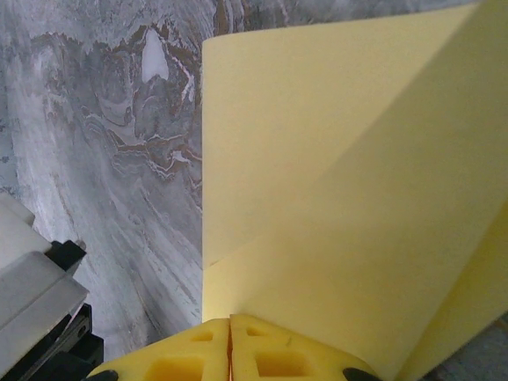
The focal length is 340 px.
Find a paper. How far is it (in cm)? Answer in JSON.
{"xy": [341, 193], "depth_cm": 6.5}
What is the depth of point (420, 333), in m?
0.06
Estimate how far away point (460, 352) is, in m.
0.05
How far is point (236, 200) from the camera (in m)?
0.09
